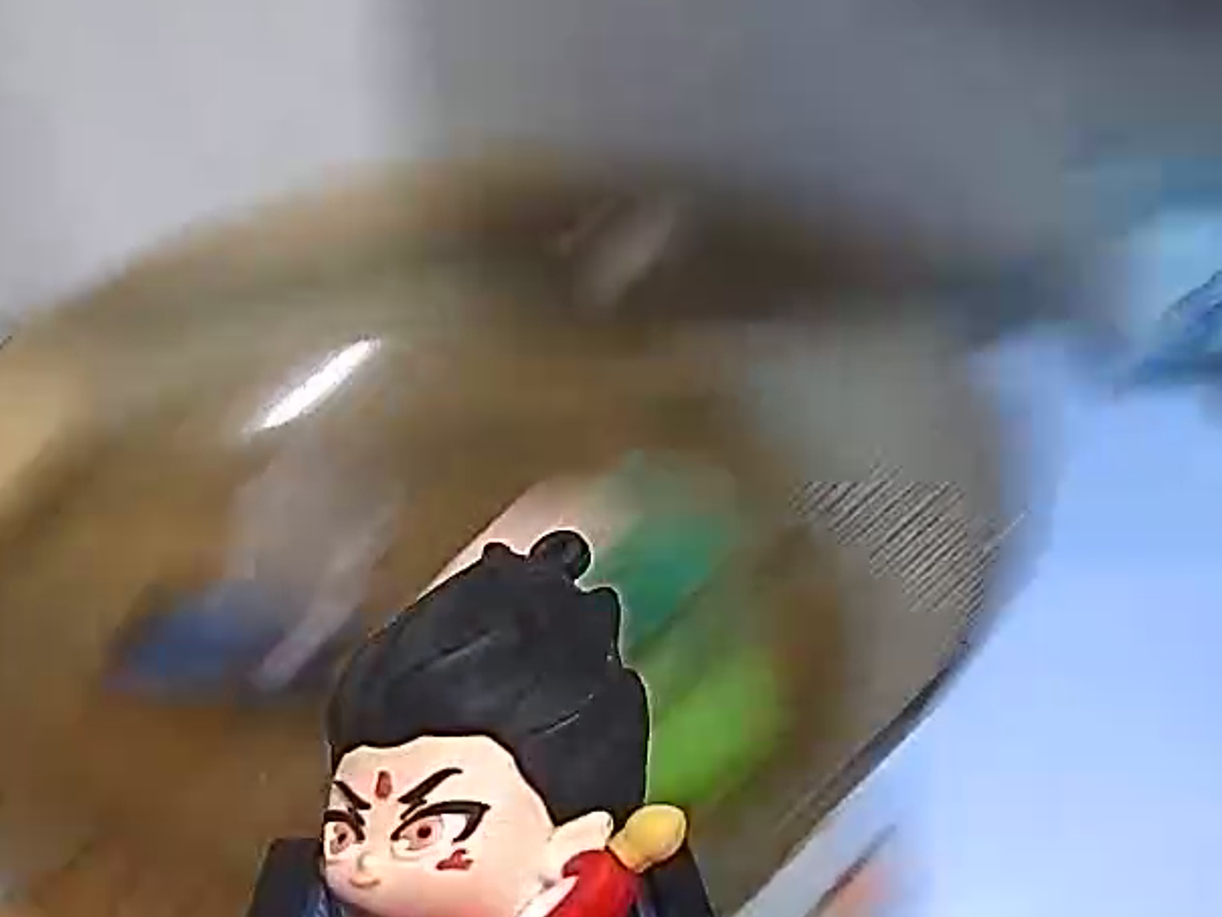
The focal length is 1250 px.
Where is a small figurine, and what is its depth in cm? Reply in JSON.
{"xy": [488, 725], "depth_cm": 12.9}
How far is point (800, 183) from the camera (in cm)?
44.0
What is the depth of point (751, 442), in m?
0.370
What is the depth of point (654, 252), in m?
0.375
